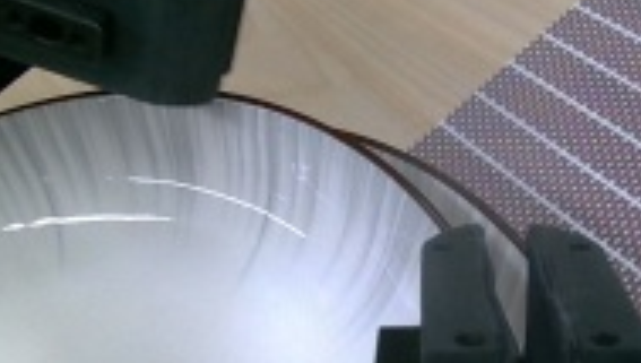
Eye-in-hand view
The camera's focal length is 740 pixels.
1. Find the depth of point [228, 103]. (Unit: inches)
6.5 inches
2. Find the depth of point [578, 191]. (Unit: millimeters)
166 millimeters
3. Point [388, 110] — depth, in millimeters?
206 millimeters
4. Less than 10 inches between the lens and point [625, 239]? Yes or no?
yes
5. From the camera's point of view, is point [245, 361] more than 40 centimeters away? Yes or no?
no
